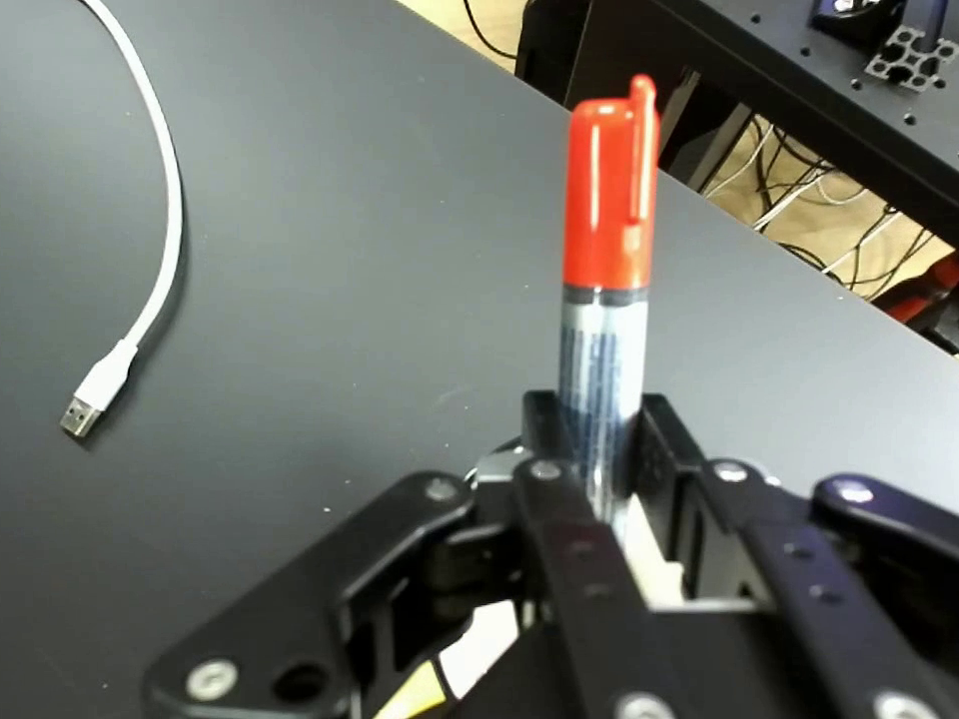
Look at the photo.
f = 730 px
From the image, estimate how long the red cap located at (612, 153) really is. [centimetres] A rough figure will do. -> Around 4cm
Tell me the distance from the camera to the red cap located at (612, 153). [centimetres] A rough figure will do. -> Around 14cm
Check whether the width of the red cap located at (612, 153) is under 4cm. Answer yes or no. -> Yes
